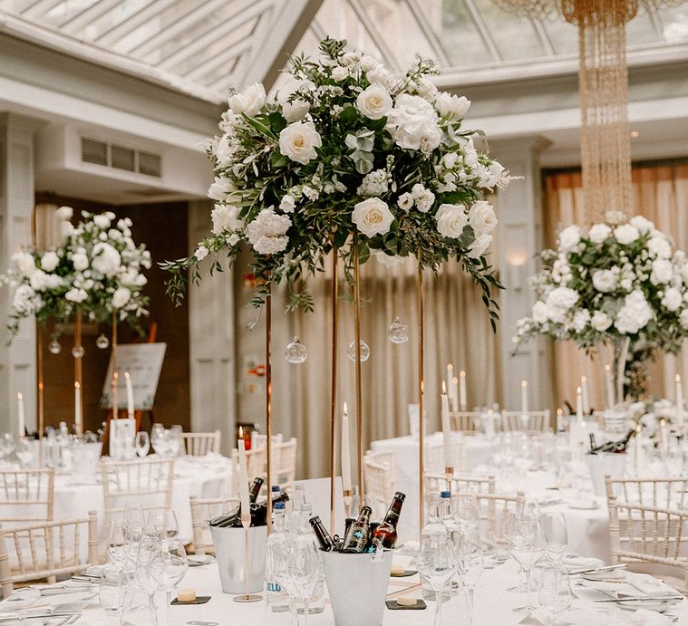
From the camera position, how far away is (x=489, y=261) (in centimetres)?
986

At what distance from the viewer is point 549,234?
1025 cm

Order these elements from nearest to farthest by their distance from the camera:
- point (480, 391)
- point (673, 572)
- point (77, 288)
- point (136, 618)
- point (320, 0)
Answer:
point (136, 618) → point (673, 572) → point (77, 288) → point (320, 0) → point (480, 391)

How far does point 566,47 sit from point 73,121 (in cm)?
447

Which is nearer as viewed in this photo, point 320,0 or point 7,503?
point 7,503

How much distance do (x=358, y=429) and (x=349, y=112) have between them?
891 millimetres

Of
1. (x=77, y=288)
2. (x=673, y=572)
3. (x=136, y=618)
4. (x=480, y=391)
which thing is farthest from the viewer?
(x=480, y=391)

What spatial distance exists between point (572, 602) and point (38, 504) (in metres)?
3.57

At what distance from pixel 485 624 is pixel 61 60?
647cm

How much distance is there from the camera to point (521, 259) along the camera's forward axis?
31.0 feet

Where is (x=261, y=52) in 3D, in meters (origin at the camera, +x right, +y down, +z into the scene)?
(-0.77, -2.44, 8.80)

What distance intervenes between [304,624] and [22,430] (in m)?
4.40

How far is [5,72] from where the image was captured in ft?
23.3

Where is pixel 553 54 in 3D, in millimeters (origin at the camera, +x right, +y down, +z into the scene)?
(1948, -2404, 8746)

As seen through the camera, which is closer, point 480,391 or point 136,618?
point 136,618

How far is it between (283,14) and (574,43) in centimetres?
268

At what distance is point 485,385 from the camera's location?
9.98 m

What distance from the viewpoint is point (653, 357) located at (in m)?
8.40

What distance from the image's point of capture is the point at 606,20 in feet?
19.3

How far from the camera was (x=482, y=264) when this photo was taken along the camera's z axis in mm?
2583

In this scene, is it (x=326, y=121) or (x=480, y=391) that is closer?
(x=326, y=121)

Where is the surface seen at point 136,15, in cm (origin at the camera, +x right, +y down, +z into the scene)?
(-172, -246, 778)

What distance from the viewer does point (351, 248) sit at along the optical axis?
263cm
